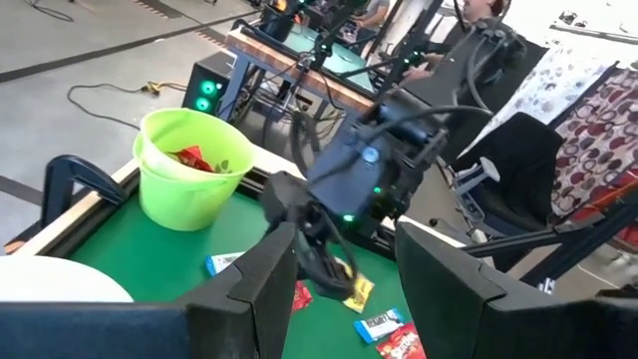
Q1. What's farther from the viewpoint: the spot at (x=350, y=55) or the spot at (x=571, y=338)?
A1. spot at (x=350, y=55)

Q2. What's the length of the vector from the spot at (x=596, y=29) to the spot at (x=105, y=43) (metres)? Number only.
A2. 4.93

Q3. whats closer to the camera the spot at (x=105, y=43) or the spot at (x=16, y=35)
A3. spot at (x=16, y=35)

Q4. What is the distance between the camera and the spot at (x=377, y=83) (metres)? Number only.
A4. 1.78

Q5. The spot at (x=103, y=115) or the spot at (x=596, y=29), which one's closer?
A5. spot at (x=103, y=115)

